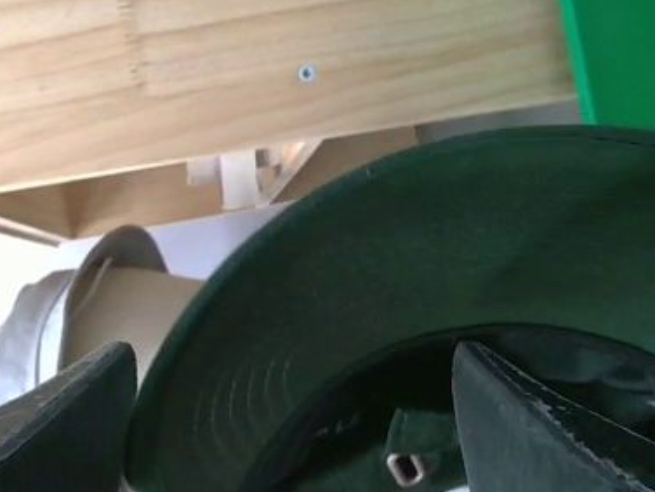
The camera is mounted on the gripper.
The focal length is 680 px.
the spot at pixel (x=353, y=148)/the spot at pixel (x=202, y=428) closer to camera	The spot at pixel (x=202, y=428).
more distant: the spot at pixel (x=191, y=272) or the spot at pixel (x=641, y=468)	The spot at pixel (x=191, y=272).
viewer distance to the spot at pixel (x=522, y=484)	102 millimetres.
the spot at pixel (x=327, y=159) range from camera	783 millimetres.
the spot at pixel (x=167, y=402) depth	141 millimetres.
